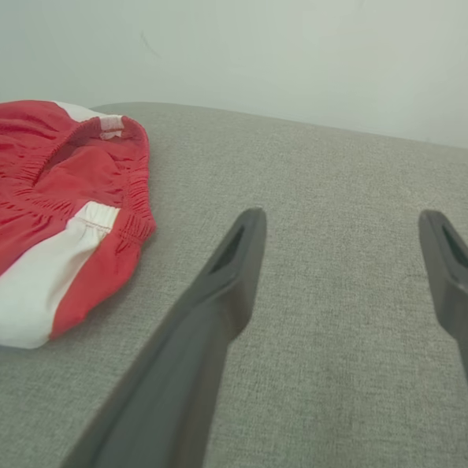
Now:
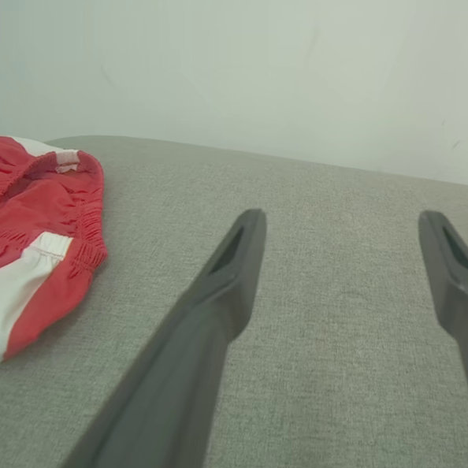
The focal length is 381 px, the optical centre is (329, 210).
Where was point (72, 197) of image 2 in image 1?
[118, 165]
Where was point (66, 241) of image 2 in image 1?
[113, 212]
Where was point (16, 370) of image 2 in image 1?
[63, 351]
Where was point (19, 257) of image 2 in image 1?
[64, 228]
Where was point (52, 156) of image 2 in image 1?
[96, 121]
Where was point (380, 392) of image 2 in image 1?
[459, 392]
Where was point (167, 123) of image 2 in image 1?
[209, 89]
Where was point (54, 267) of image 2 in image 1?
[101, 240]
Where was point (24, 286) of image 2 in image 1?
[69, 260]
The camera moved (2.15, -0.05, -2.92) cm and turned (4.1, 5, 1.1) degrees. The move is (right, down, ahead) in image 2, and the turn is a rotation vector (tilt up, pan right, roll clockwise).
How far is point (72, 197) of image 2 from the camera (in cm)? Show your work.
In image 1: (118, 165)
Lens distortion: too large to triangulate
Depth ≈ 32.4 cm
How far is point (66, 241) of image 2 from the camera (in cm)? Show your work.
In image 1: (113, 212)
Lens distortion: too large to triangulate
Depth ≈ 23.4 cm
